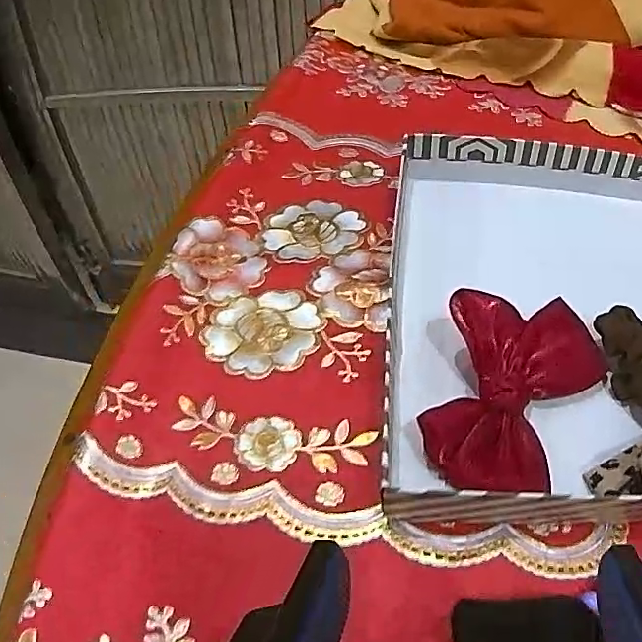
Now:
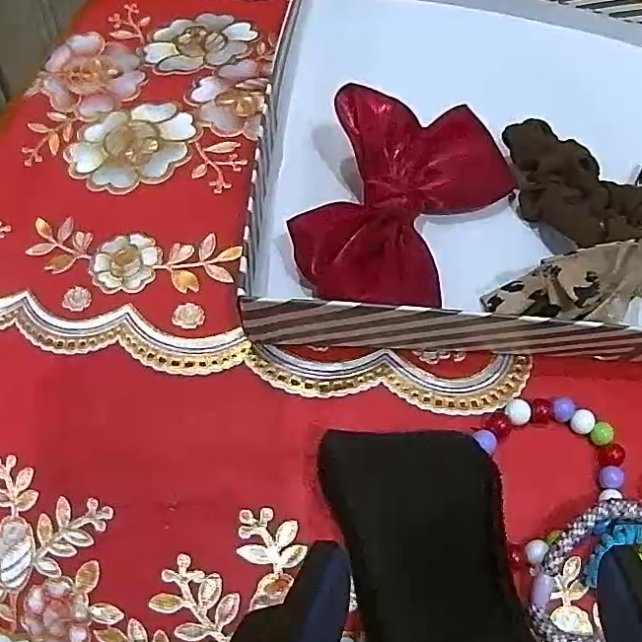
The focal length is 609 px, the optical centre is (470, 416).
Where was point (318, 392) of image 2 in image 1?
[447, 562]
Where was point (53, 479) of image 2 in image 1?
[209, 630]
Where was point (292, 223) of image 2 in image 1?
[421, 418]
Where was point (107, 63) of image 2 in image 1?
[231, 249]
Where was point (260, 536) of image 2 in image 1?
out of view
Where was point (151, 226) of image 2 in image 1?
[288, 410]
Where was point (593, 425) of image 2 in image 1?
out of view
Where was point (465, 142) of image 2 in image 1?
[564, 334]
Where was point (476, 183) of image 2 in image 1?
[575, 372]
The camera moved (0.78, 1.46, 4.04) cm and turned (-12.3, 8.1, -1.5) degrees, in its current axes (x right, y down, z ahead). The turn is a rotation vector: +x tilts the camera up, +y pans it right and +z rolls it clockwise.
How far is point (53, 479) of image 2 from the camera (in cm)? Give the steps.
Same point in image 1: (209, 630)
Lens distortion: too large to triangulate
Depth ≈ 18.0 cm
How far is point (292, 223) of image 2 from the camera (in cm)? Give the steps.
Same point in image 1: (421, 418)
Lens distortion: too large to triangulate
Depth ≈ 19.9 cm
